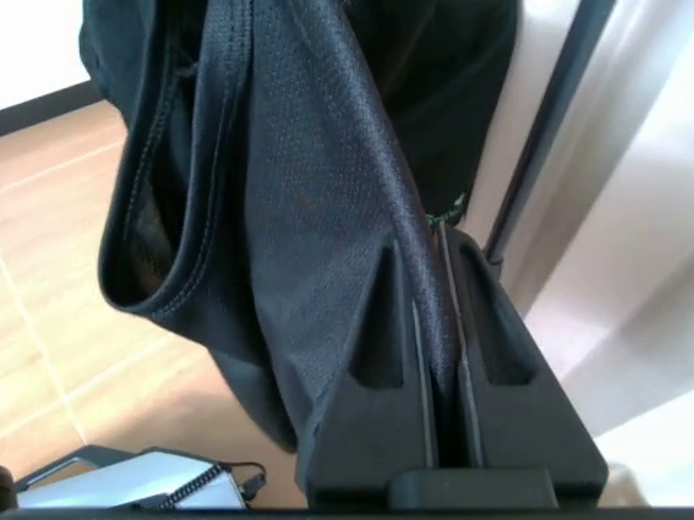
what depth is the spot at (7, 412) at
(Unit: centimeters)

113.0

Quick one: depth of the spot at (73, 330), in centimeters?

124.4

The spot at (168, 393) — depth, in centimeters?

115.0

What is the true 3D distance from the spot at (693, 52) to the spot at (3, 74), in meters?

1.742

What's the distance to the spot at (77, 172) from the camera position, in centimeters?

154.5

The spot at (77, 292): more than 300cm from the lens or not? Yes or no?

no

